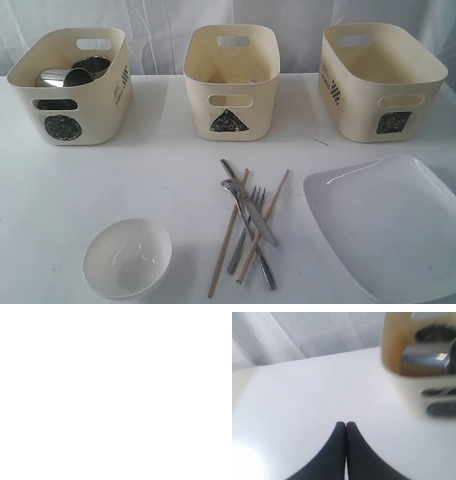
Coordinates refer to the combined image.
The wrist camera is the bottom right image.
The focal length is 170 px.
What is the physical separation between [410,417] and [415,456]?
0.074 meters

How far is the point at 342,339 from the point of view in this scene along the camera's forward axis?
2.055ft

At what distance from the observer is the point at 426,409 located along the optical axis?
0.307m

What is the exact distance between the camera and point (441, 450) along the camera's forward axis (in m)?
0.287

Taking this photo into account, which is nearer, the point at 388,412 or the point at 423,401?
the point at 423,401

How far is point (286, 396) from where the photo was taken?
1.726 feet

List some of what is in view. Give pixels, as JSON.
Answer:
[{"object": "circle bin", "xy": [400, 351]}]

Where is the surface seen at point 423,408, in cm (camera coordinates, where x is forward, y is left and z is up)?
(30.9, -14.4, -3.7)

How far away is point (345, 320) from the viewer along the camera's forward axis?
0.564 m

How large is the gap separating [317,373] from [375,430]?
0.286 metres

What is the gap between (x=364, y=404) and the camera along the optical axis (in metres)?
0.405

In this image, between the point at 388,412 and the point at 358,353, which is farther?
the point at 358,353

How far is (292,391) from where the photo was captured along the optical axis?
0.530m

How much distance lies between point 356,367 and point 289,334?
0.325 meters

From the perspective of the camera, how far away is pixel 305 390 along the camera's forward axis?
514 mm

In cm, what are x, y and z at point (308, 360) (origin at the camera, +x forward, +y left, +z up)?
(63.4, 13.0, 10.2)

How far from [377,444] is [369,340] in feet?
1.274

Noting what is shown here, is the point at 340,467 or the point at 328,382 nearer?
the point at 340,467
